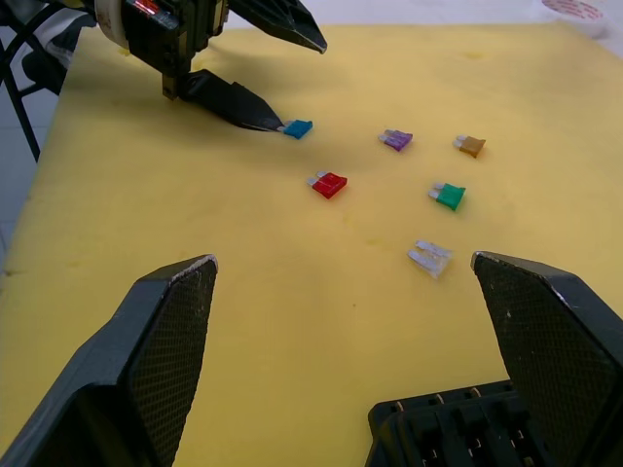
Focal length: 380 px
distance camera the point at 293,266
Use cm. Round it. 18
Between the teal fuse near 297,127 and the point at 547,20, which is nearer the lens? teal fuse near 297,127
I want to know how far the point at 257,220 is from the camera. Use cm. Round it. 19
Distance of the point at 503,353 from the lens? Use cm. Round it. 9
Estimate how far from the lens the point at 275,154 is. Use cm. Round it. 23
Find the distance between the point at 257,220 and the teal fuse near 297,127. Use cm. Round it. 8
Range to the point at 128,301? Use cm. Round it. 7
